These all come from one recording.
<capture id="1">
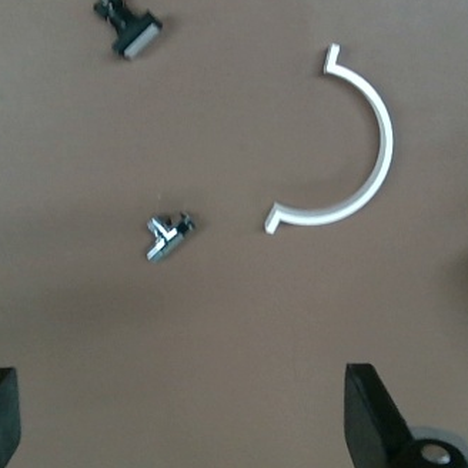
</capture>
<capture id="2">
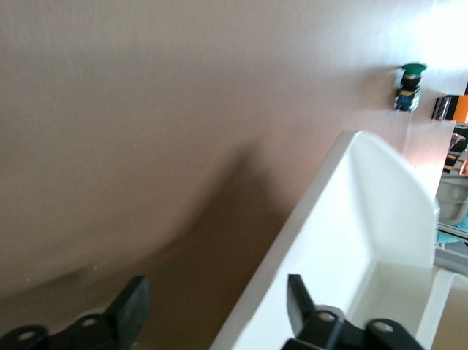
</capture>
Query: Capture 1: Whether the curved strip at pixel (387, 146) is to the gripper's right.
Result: Yes.
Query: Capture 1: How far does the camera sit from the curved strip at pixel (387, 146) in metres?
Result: 0.540 metres.
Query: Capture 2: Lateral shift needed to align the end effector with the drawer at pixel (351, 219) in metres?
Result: Right: 0.118 metres.
